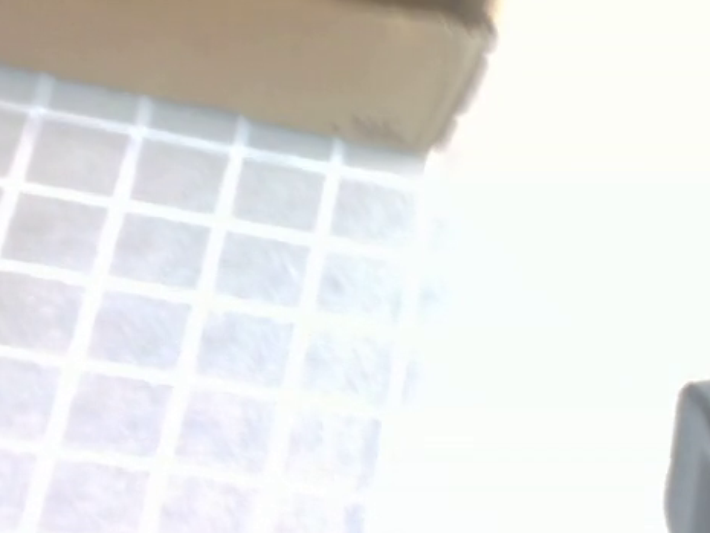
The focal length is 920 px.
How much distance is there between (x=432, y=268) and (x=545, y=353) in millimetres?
68

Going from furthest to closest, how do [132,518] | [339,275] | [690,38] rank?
[690,38]
[339,275]
[132,518]

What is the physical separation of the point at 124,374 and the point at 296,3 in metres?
0.18

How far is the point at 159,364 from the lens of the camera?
419mm

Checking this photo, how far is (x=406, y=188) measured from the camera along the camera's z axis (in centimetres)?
45.6

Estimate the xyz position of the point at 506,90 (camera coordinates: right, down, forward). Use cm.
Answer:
(7.9, -9.2, 47.8)

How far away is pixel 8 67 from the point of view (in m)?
0.46

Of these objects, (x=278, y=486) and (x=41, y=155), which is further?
(x=41, y=155)

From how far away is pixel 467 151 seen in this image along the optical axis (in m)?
0.47

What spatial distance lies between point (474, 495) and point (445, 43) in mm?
200

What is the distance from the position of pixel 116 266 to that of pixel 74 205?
3.6 centimetres

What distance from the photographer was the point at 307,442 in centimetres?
41.4

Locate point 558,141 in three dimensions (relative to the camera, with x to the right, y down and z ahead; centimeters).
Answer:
(10.5, -6.5, 47.2)

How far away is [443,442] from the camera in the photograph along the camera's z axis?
1.375 feet

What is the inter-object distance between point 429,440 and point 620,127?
0.19 m

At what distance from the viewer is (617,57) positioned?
0.49 metres

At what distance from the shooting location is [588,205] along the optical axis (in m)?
0.46

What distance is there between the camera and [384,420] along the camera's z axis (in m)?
0.42

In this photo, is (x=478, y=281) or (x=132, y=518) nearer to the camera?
(x=132, y=518)

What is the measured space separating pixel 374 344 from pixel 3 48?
8.64 inches

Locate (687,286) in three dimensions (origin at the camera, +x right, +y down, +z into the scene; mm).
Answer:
(166, 10, 454)

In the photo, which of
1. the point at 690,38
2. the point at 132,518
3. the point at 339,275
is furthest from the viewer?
the point at 690,38

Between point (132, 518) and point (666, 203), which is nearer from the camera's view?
point (132, 518)
